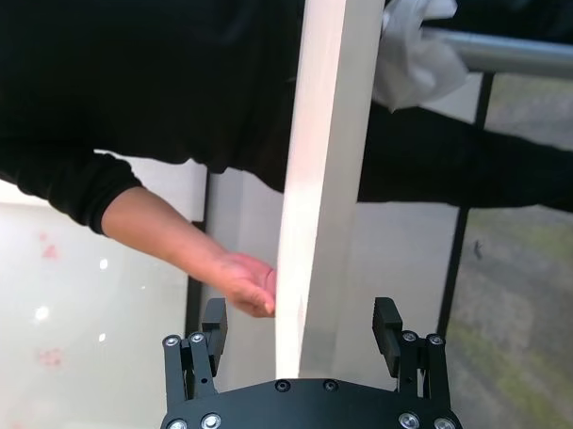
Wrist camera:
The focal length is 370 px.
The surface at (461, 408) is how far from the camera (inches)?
53.8 in

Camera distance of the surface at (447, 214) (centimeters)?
145.4 cm

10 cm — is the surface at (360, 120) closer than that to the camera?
No

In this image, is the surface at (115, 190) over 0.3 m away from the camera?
Yes

